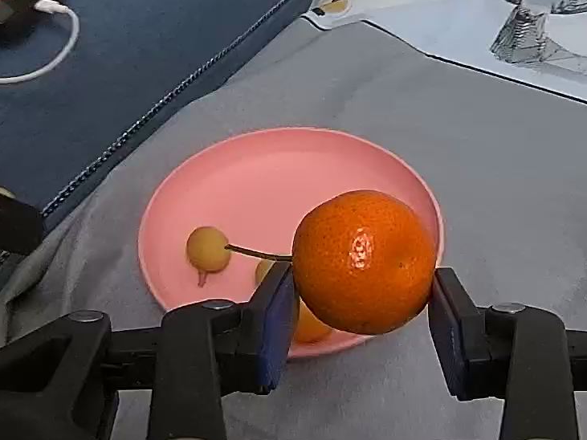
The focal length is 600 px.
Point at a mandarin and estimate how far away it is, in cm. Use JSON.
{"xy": [363, 251], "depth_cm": 13.1}
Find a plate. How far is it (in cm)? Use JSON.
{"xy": [251, 185], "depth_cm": 42.9}
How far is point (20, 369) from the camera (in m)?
0.075
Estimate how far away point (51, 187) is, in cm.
37.0
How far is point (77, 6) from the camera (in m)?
0.386
